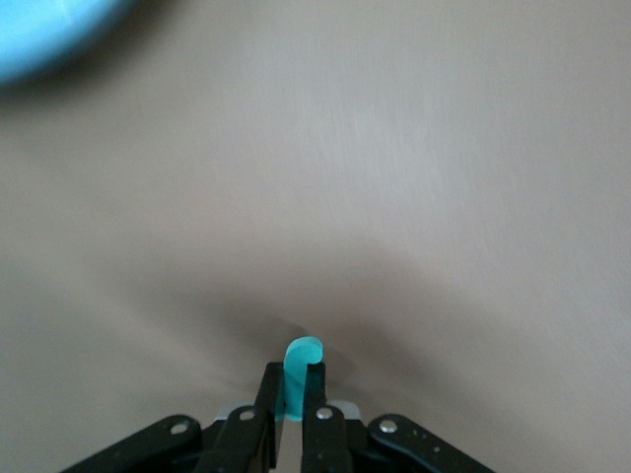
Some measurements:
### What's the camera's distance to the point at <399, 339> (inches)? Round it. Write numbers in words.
six inches

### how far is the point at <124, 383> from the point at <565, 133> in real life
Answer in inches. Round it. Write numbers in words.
nine inches

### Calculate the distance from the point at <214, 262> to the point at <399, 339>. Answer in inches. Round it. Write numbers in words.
three inches

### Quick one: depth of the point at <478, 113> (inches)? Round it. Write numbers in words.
six inches

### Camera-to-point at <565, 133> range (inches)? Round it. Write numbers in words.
six inches

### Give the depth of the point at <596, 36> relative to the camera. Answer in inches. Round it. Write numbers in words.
six inches

